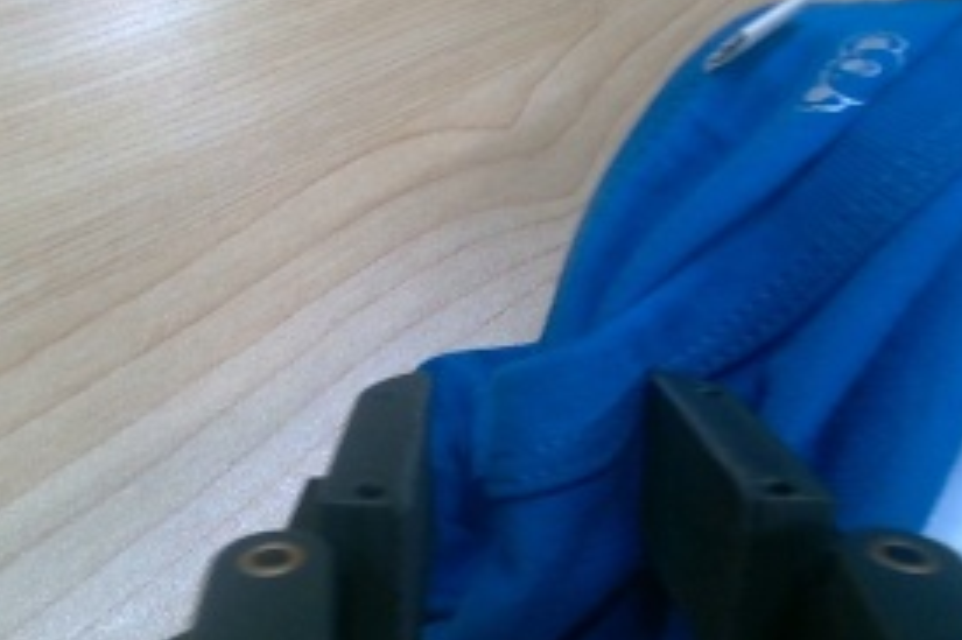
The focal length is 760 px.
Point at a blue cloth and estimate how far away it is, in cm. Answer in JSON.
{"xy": [816, 253], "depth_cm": 10.2}
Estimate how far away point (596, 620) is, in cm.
9.4
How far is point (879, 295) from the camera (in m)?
0.098
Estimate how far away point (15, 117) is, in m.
0.158
